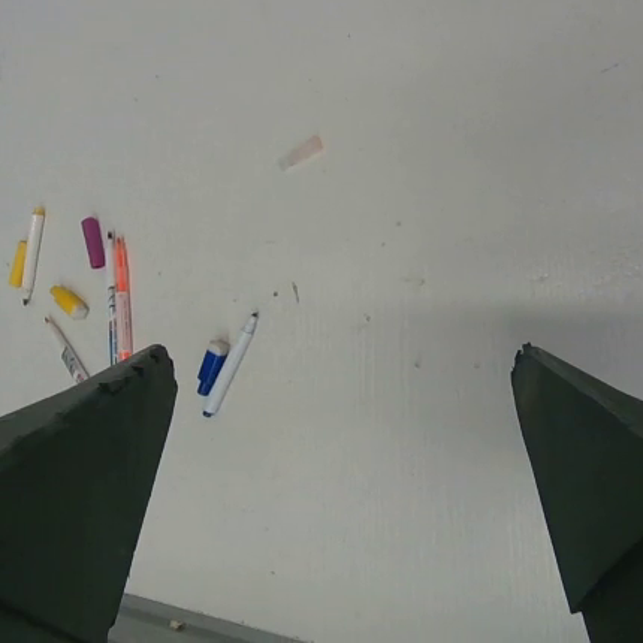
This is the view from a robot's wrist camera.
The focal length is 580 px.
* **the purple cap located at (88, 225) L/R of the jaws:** Left.
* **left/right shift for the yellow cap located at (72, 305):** Left 22.9 centimeters.
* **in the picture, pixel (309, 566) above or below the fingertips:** Below.
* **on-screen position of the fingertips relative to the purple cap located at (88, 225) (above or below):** Below.
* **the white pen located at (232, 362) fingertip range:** 27.9 centimeters.
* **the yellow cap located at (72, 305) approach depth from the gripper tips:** 21.3 centimeters.
